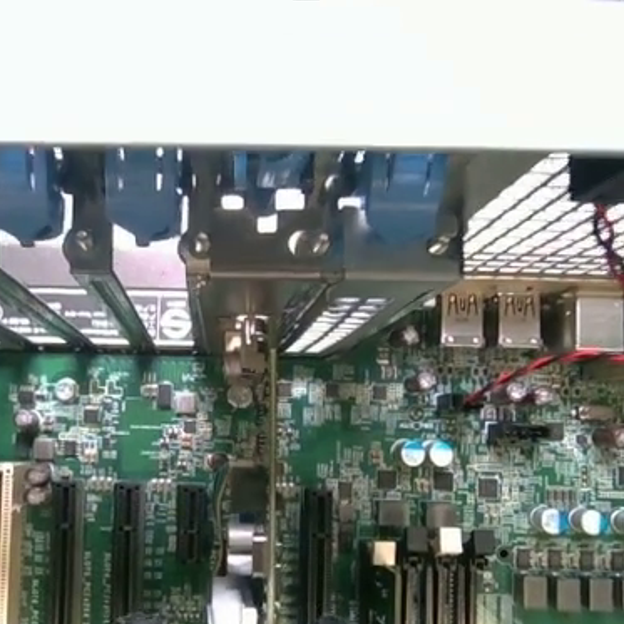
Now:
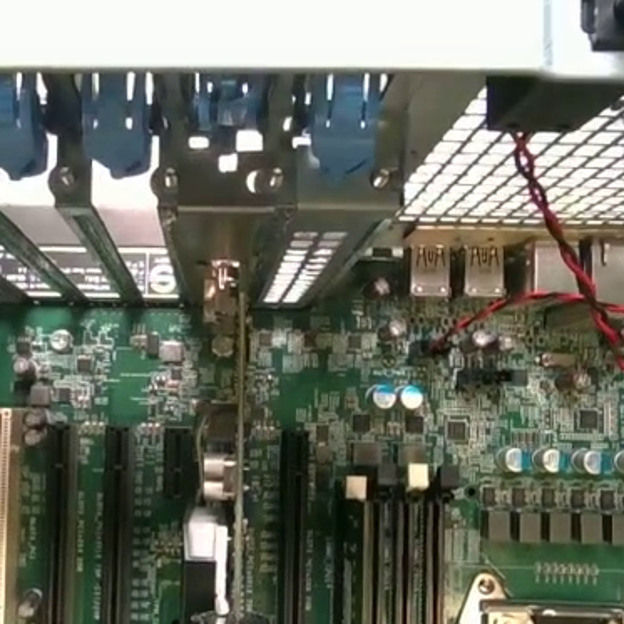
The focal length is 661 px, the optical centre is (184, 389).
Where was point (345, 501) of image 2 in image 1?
[372, 566]
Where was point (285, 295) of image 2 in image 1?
[309, 346]
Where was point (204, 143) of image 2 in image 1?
[240, 203]
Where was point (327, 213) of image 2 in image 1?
[378, 282]
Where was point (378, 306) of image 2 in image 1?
[405, 355]
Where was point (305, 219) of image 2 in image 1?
[351, 286]
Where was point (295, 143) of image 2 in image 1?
[341, 203]
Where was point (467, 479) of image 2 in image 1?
[499, 540]
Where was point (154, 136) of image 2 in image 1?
[184, 197]
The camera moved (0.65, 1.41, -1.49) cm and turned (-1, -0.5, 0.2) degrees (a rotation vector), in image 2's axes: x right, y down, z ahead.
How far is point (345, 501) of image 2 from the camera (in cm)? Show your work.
In image 1: (372, 566)
Lens distortion: small
With the camera's turn undone = (372, 566) rotated by (1, 0.5, -0.2) degrees = (378, 553)
Parallax in y = 553 - 501 = 52 px
Pixels from centre = 553 - 389 = 164 px
Depth = (focal length × move down - pixels from centre × move ahead) / parallax = (661 × 1.41 - 164 × (-1.49)) / 52 = (932.01 - (-244.36)) / 52 = 1176.37 / 52 = 22.6 cm
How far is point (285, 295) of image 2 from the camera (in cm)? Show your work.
In image 1: (309, 346)
Lens distortion: small
With the camera's turn undone = (309, 346) rotated by (1, 0.5, -0.2) degrees = (315, 334)
Parallax in y = 334 - 295 = 39 px
Pixels from centre = 334 - 389 = -55 px
Depth = (focal length × move down - pixels from centre × move ahead) / parallax = (661 × 1.41 - (-55) × (-1.49)) / 39 = (932.01 - 81.95) / 39 = 850.06 / 39 = 21.8 cm
